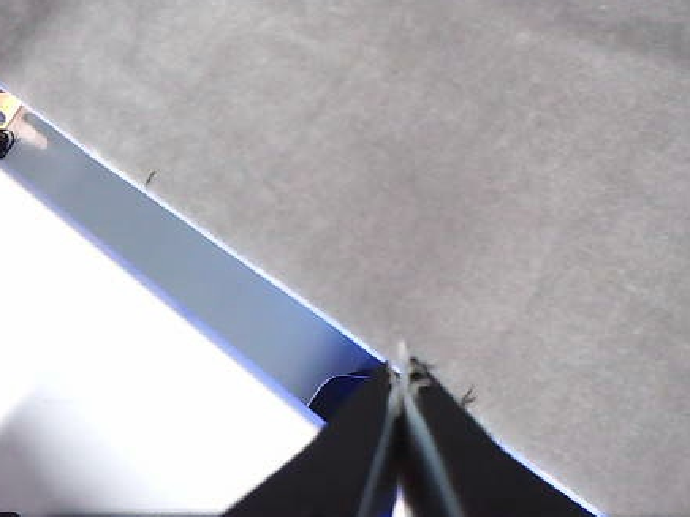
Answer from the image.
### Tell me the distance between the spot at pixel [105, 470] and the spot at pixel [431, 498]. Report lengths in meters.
0.317 m

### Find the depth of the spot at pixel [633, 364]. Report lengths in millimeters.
273 mm

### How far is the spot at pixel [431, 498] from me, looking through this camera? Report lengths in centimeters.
8.5 cm

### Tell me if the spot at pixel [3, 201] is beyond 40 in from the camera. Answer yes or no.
no

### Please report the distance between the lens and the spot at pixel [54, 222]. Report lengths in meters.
0.421 m

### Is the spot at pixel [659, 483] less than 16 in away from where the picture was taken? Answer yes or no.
yes

